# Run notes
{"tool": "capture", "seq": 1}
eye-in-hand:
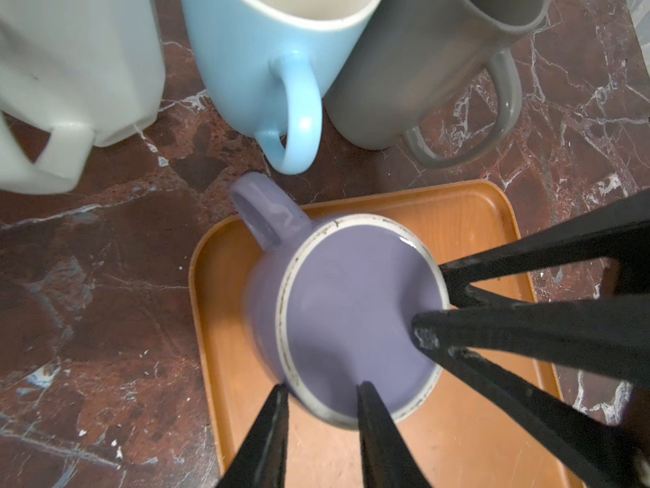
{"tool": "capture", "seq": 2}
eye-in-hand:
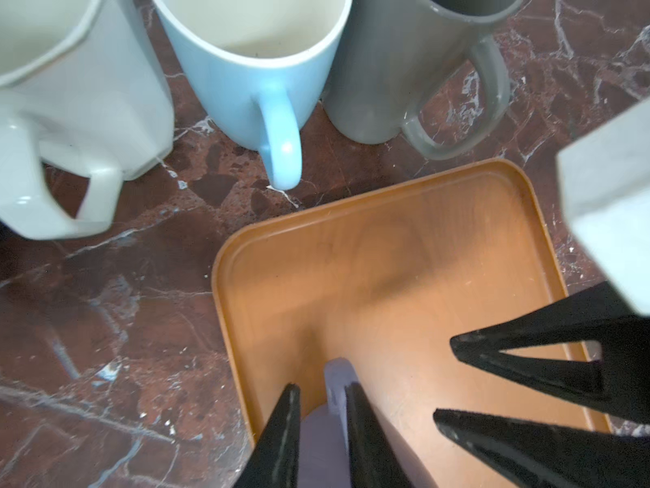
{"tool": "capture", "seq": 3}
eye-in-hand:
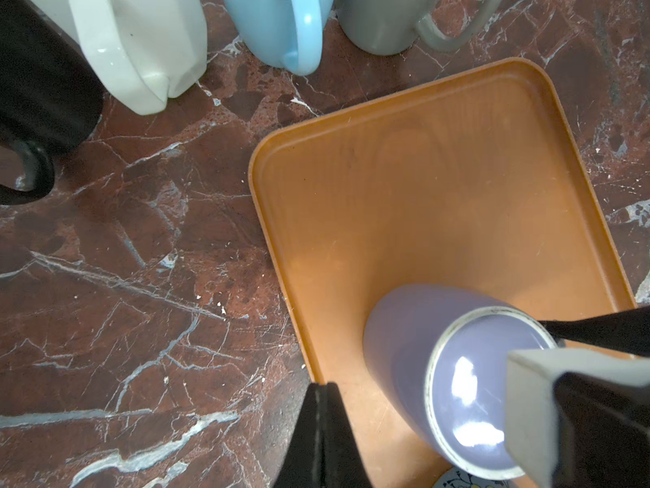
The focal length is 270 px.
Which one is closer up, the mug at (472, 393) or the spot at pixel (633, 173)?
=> the mug at (472, 393)
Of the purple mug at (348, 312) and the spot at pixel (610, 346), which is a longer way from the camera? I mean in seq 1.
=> the purple mug at (348, 312)
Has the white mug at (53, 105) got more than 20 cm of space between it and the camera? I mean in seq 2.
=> no
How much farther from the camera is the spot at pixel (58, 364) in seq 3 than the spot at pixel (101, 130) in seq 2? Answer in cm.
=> 7.3 cm
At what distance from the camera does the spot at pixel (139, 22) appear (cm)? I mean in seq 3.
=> ~13.5 cm
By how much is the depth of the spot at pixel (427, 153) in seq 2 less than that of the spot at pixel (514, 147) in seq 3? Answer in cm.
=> 4.8 cm
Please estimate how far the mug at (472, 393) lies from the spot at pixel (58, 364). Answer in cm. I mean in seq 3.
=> ~26.1 cm
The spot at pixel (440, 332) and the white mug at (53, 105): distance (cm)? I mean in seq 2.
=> ~24.7 cm
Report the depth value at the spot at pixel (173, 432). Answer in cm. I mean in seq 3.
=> ~19.4 cm
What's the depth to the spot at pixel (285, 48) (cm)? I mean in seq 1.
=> ~10.0 cm
